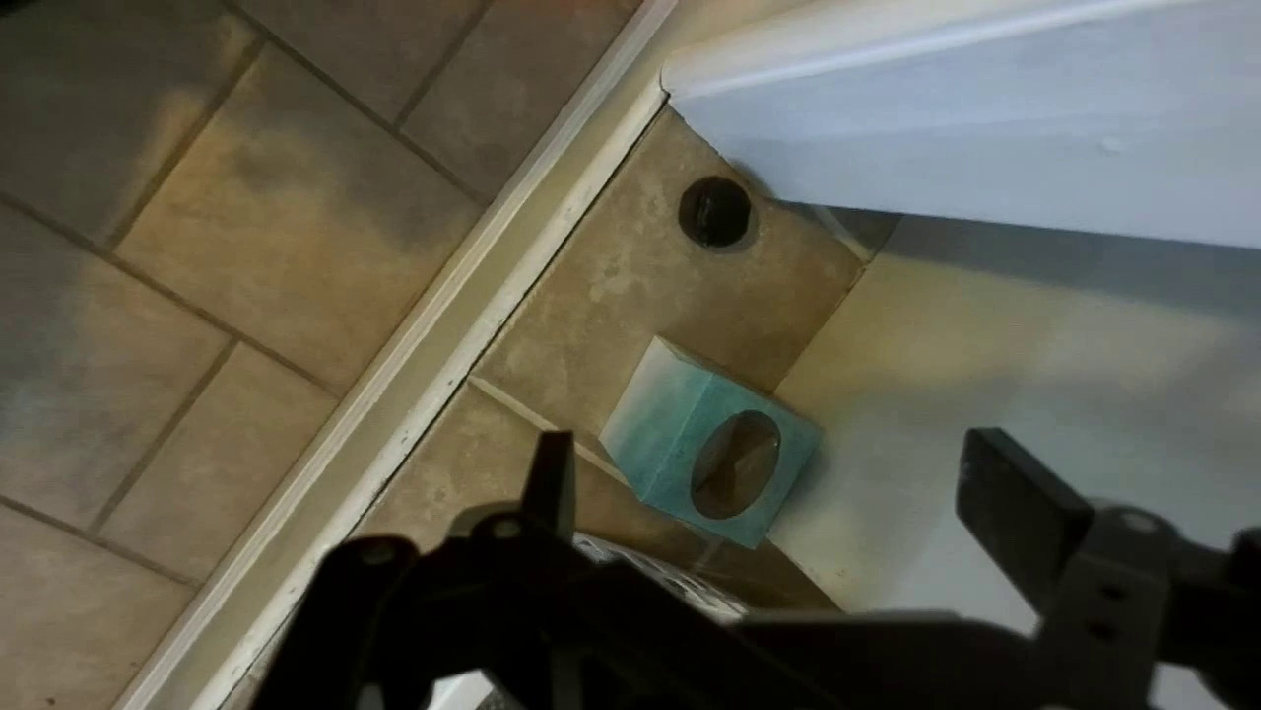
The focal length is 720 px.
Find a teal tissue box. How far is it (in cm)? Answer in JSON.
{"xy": [706, 445], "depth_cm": 54.2}
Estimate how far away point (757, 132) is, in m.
0.516
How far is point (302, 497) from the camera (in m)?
0.823
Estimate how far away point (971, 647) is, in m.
0.091
